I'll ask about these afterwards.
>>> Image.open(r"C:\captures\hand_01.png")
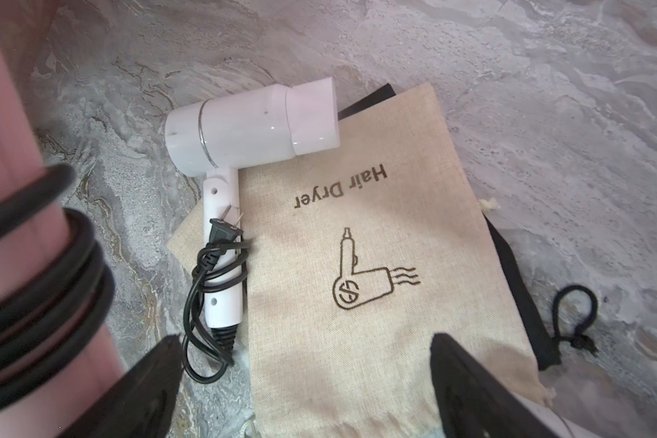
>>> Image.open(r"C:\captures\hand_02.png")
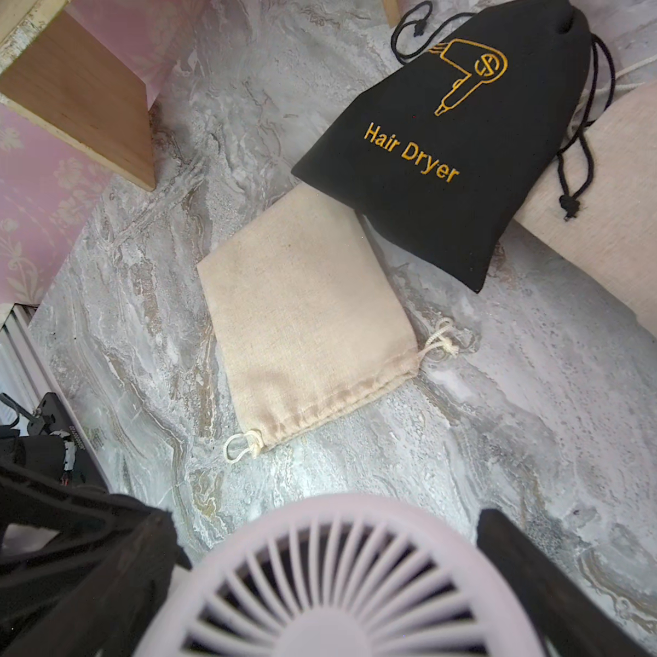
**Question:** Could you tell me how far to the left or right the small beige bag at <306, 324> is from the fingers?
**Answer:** About 0.7 inches left, I think.

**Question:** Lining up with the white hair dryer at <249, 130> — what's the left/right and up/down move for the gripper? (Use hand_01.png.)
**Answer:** Jog 1.8 inches left and 0.7 inches up.

